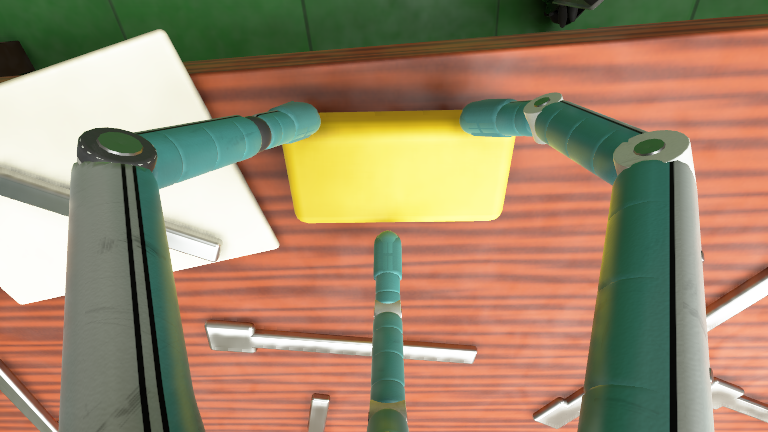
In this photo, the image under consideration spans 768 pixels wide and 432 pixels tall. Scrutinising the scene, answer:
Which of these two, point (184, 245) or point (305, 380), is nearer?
point (184, 245)

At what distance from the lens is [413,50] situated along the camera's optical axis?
20.1cm

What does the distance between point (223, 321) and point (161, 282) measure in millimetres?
258

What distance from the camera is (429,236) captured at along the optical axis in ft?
0.81

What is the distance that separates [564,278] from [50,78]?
1.104ft

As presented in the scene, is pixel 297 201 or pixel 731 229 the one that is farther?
pixel 731 229

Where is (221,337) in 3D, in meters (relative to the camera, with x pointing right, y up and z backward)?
(-0.132, -0.099, -0.295)

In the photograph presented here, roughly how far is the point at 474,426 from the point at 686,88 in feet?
1.14

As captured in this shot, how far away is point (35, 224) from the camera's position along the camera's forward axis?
0.784ft

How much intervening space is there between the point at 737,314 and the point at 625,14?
0.83m

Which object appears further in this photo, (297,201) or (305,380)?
(305,380)

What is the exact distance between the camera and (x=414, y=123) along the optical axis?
0.586 feet

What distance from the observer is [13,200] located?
0.23m

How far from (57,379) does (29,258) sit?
16.5cm

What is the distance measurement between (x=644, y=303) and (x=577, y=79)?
0.17m

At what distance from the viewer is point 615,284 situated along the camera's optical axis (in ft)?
0.20

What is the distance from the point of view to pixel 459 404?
0.36 metres

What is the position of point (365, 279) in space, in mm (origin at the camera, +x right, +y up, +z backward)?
(-14, -47, -269)

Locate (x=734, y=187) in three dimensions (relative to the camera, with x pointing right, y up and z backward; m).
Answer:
(0.216, 0.018, -0.223)

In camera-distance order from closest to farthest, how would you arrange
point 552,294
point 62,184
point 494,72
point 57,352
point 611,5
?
1. point 494,72
2. point 62,184
3. point 552,294
4. point 57,352
5. point 611,5

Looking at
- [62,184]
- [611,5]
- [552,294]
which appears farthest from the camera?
[611,5]

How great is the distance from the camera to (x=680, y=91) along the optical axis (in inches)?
7.60

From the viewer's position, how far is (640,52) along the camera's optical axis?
18.3 centimetres
